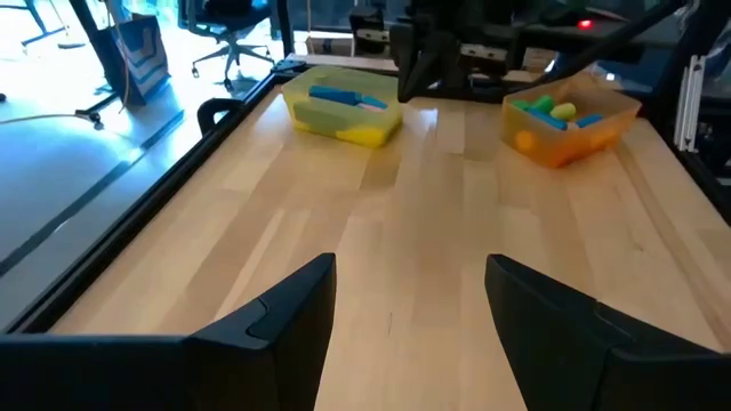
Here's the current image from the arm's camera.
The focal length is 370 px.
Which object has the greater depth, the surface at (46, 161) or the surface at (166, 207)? the surface at (46, 161)
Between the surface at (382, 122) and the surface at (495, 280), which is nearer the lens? the surface at (495, 280)
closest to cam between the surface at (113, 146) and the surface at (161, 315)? the surface at (161, 315)
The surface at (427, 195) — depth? about 49.3 cm
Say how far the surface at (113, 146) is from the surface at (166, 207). about 219.2 cm
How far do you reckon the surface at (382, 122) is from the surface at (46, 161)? about 240.6 cm
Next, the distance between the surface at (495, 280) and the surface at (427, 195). about 39.9 cm
